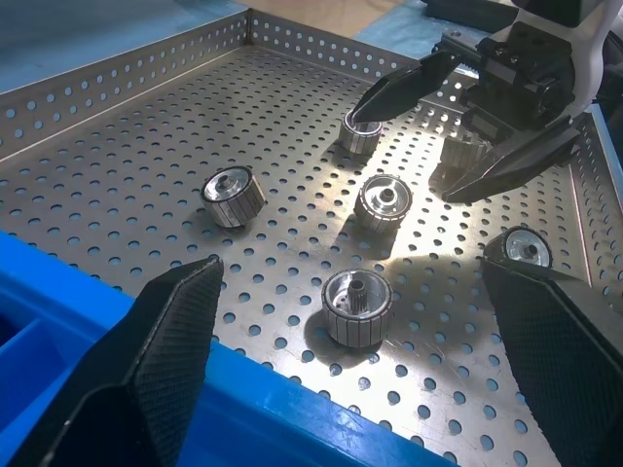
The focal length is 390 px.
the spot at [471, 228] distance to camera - 0.287 metres
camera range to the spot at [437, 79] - 0.235 metres
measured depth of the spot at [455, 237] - 0.276 metres
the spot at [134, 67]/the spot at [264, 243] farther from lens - the spot at [134, 67]
